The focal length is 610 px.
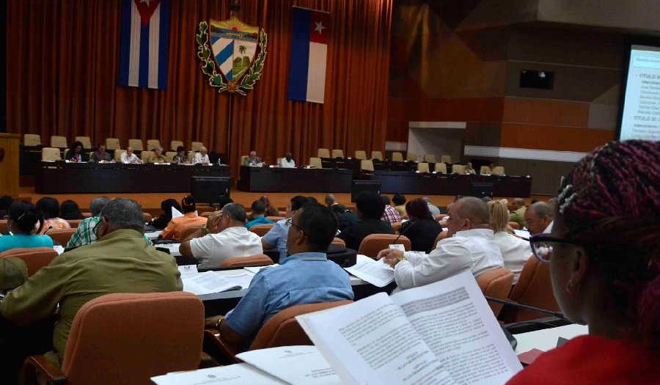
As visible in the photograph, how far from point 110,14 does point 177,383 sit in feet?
48.2

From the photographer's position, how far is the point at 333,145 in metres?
18.0

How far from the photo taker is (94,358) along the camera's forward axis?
1958 mm

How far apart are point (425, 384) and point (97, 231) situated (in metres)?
2.06

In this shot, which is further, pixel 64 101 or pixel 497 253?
pixel 64 101

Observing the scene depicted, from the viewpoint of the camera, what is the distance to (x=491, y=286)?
8.46 feet

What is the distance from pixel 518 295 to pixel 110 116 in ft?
43.5

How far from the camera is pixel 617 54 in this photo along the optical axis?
17109 mm

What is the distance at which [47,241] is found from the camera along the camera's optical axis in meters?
3.71

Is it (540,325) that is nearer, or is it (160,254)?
(540,325)

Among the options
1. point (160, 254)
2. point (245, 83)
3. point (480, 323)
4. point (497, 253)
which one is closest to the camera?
point (480, 323)

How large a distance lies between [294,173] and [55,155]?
16.2 ft

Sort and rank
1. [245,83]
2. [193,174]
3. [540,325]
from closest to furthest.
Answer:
[540,325]
[193,174]
[245,83]

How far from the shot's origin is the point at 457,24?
17.7m

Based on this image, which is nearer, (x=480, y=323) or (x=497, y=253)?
(x=480, y=323)

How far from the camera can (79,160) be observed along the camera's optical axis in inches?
446

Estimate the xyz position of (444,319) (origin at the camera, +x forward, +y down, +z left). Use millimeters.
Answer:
(1152, 241, -218)

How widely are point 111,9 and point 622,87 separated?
13566mm

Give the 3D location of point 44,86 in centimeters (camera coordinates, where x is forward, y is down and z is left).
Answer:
(1372, -241, 646)

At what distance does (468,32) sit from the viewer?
17500 mm

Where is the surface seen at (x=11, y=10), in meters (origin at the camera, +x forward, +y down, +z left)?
(13.20, -3.96, 6.94)

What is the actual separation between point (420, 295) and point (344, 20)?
55.4ft

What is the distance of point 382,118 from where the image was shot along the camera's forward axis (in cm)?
1858
